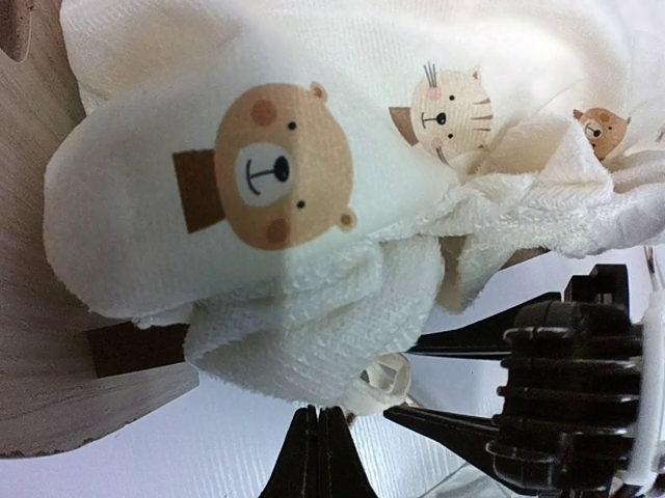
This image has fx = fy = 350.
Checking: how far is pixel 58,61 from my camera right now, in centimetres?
6.7 cm
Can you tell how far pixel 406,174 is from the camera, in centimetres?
6.9 cm
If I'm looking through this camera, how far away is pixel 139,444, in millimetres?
167 mm
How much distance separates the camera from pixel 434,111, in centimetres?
9.0 cm
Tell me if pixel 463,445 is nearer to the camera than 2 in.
no
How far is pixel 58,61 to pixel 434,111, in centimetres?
10.4 cm
